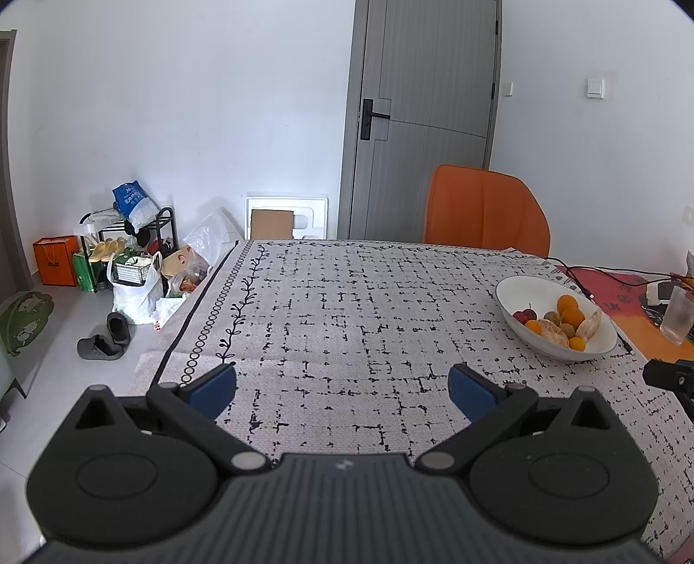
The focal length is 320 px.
(1) Which is more close to camera, point (x=345, y=120) or the tablecloth near (x=329, y=303)? Reply in plain English.
Solution: The tablecloth near (x=329, y=303) is nearer.
(2) Which of the bowl near (x=512, y=290) and point (x=121, y=385) is at the greater distance from the camera? Reply in plain English.
Solution: Point (x=121, y=385), it's more distant.
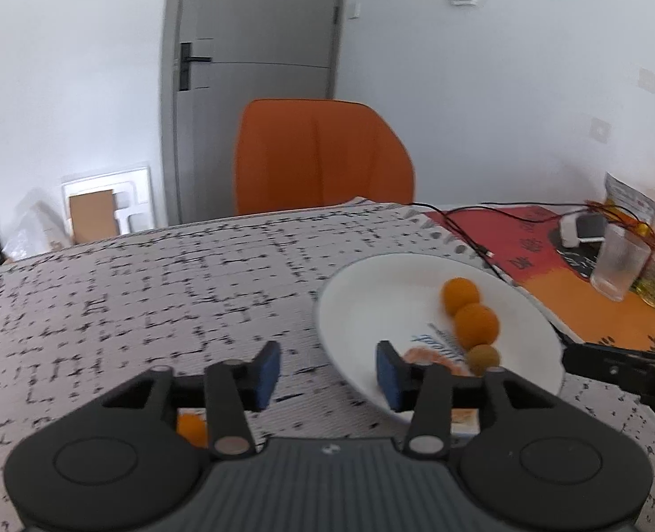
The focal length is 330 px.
(3) Which is more close to camera, the patterned cloth near (x=155, y=293) or point (x=163, y=240)? Reply in plain English.
Solution: The patterned cloth near (x=155, y=293) is nearer.
(4) Which of point (x=304, y=258) and point (x=289, y=83) is at the greater distance from the camera? Reply in plain English.
Solution: Point (x=289, y=83), it's more distant.
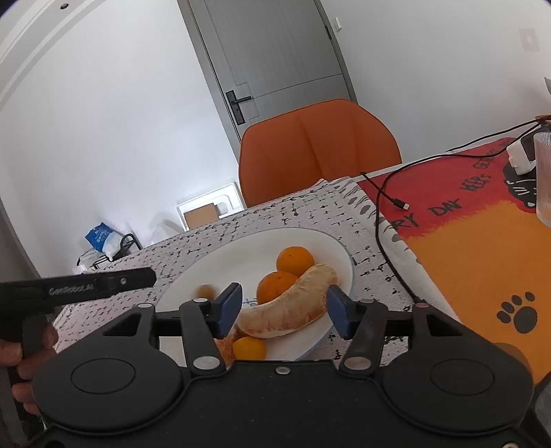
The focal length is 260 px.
(5) Which is more close to camera, point (x=299, y=103) or the round white ceramic plate near (x=331, y=248)? Reply in plain English.
Solution: The round white ceramic plate near (x=331, y=248) is nearer.
(6) Which of the curved peeled pomelo segment near (x=293, y=310) and point (x=426, y=333) is at the greater distance from the camera? Reply in plain English.
Solution: The curved peeled pomelo segment near (x=293, y=310), it's more distant.
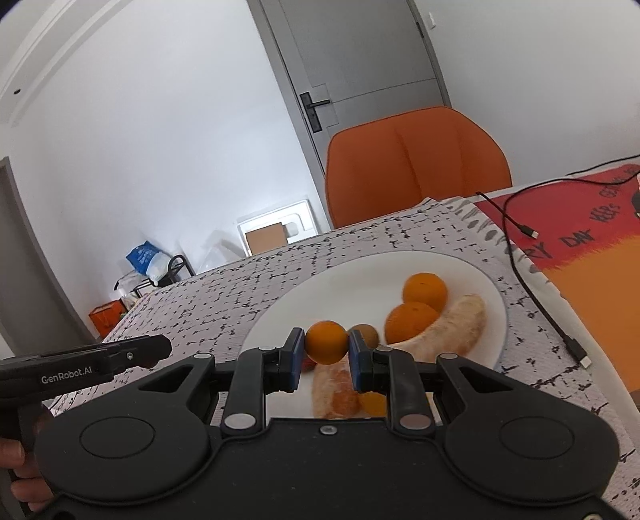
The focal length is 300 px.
(7) Which is more close to camera, the white plate near (x=304, y=296) or the peeled banana near (x=448, y=326)? Reply in plain English.
Solution: The peeled banana is nearer.
(8) Which of point (x=290, y=323) and point (x=302, y=391) is at the greater distance from the camera? Reply in plain English.
Solution: Point (x=290, y=323), it's more distant.
